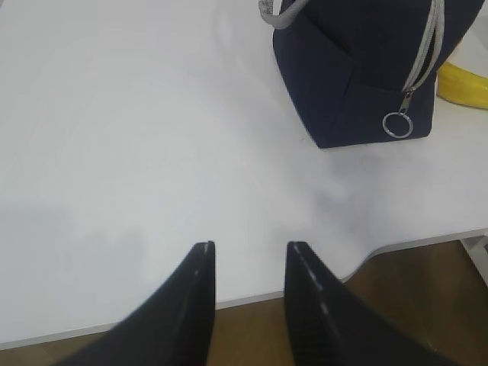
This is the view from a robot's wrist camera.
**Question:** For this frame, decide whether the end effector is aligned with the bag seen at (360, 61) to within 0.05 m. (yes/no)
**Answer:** No.

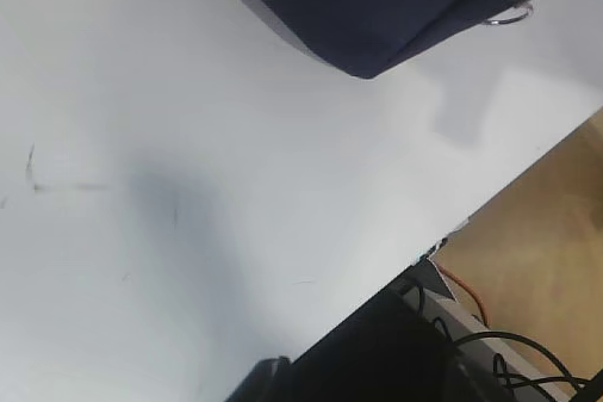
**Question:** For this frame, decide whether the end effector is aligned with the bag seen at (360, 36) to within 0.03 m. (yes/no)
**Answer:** No.

